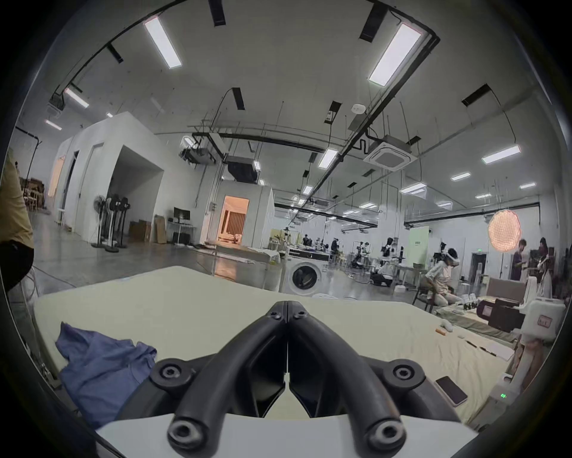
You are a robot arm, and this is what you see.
Q: What is the depth value of the point at 323,161? Give it in meters. No need to be exact. Return JSON.
A: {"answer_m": 4.7}
Q: What is the depth value of the point at 172,107? Give it in meters. No need to be exact. Return JSON.
A: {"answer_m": 4.7}
Q: What is the depth value of the point at 200,143? Give it in meters. No need to be exact. Return JSON.
A: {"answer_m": 5.3}
Q: What is the depth value of the point at 351,212? Give it in meters. No need to be exact. Return JSON.
A: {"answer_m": 9.4}
Q: What is the depth value of the point at 404,290? Give it in meters. No need to be exact. Return JSON.
A: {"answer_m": 3.8}
